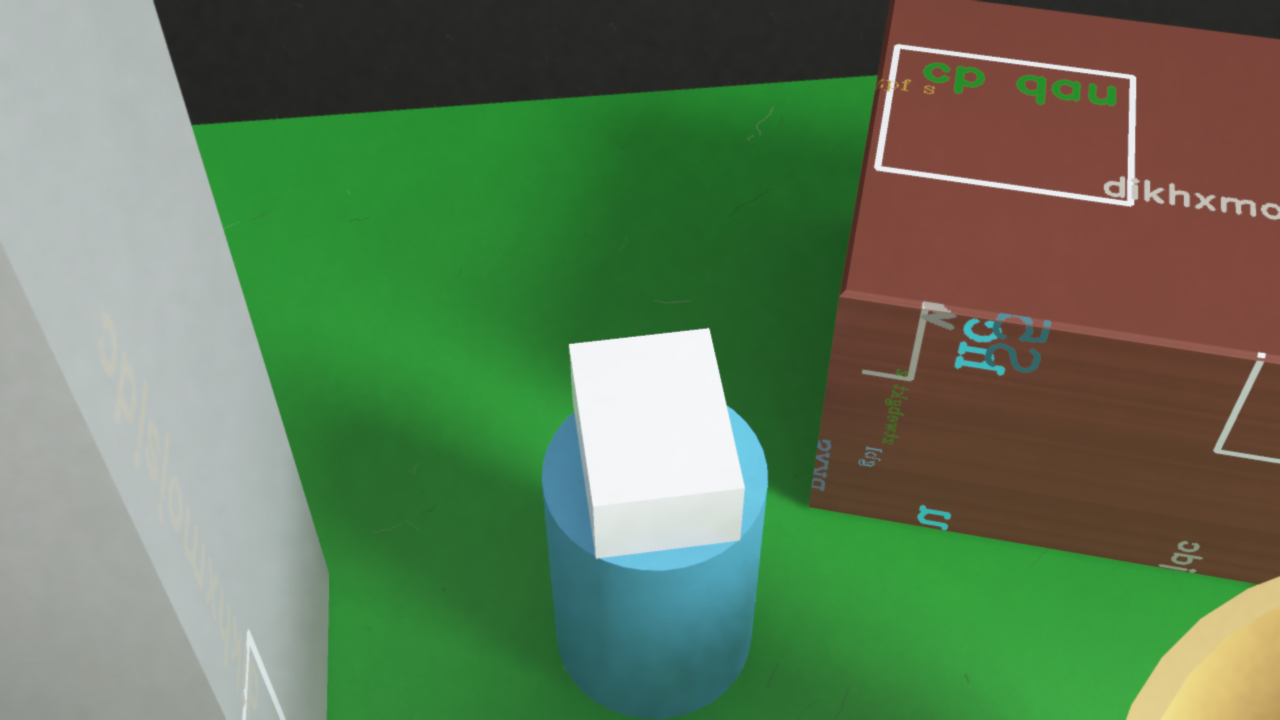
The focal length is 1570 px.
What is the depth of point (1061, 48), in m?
0.253
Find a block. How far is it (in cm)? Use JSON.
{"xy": [655, 443], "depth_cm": 20.3}
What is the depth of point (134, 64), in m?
0.154
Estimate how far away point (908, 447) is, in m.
0.245
